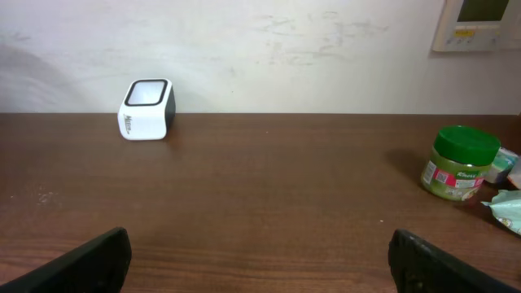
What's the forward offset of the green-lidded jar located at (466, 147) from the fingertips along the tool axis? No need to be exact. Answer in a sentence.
In the gripper's forward direction, the gap from the tips to the green-lidded jar located at (466, 147) measures 22 cm.
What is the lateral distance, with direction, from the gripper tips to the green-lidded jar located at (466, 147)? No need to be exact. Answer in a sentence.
The TCP must translate sideways to align with the green-lidded jar located at (466, 147), by 25 cm right.
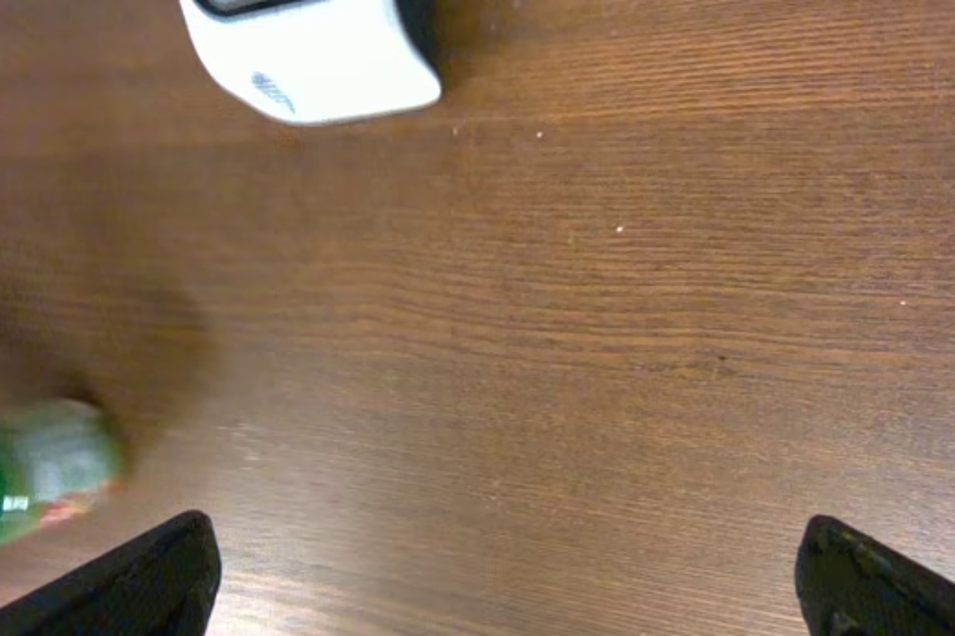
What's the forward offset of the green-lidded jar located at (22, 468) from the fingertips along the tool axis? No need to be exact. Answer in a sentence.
In the gripper's forward direction, the gap from the tips to the green-lidded jar located at (22, 468) measures 17 cm.
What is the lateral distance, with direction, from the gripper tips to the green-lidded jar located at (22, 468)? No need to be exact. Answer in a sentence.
The TCP must translate sideways to align with the green-lidded jar located at (22, 468), by 24 cm left.
